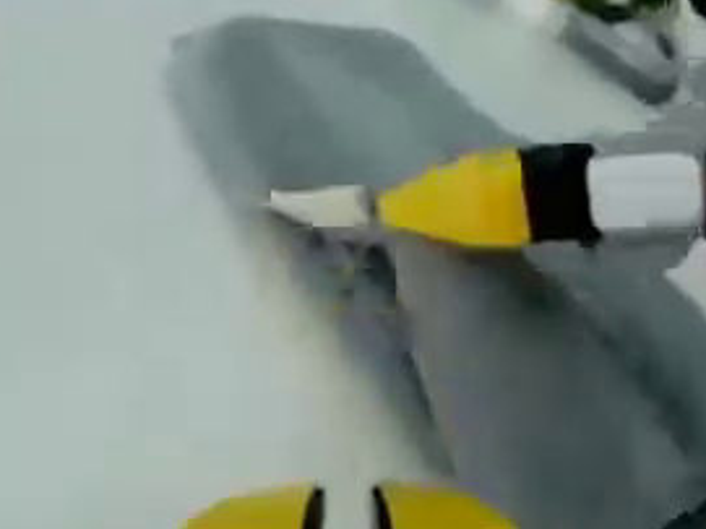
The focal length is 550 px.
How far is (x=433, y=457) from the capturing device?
0.571ft

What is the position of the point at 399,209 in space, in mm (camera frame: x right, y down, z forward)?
(15, -17, 175)

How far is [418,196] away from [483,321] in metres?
0.044

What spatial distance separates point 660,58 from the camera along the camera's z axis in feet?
2.079

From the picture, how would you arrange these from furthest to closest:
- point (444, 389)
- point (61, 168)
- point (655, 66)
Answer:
1. point (655, 66)
2. point (61, 168)
3. point (444, 389)

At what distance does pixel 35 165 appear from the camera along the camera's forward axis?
8.07 inches

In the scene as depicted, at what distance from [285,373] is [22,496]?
0.092 meters

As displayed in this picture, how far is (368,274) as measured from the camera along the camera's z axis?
0.216 metres

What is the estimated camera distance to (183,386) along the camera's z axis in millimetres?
162

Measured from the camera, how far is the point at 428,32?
1.669 feet

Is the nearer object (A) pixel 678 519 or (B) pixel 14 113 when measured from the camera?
(A) pixel 678 519

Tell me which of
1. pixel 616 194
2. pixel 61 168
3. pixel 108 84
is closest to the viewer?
pixel 616 194

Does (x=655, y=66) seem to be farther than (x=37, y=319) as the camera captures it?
Yes

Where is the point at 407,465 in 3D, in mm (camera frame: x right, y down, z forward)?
(18, 64, 168)

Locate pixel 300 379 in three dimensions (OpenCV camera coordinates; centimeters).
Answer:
(-1.7, 3.8, 17.9)

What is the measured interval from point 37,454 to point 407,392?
4.81 inches

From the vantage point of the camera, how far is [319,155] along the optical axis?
0.240 metres

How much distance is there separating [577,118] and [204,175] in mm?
380

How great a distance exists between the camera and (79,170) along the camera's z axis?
0.212 m

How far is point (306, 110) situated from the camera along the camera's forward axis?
0.253 meters

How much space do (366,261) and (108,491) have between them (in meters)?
0.129

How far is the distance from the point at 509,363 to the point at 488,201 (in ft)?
0.167

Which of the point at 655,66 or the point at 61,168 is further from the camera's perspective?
the point at 655,66
